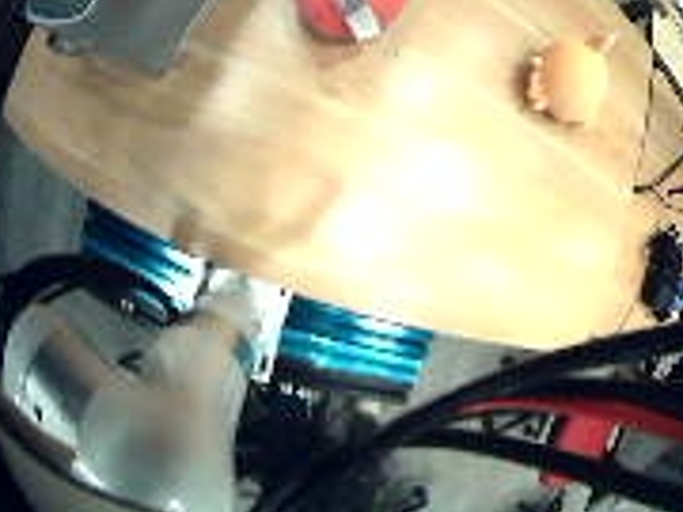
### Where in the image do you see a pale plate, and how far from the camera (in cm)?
This image doesn't seem to have a pale plate in it.

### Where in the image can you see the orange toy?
(571,85)

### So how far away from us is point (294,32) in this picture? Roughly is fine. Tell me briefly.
Somewhere near 29 centimetres.

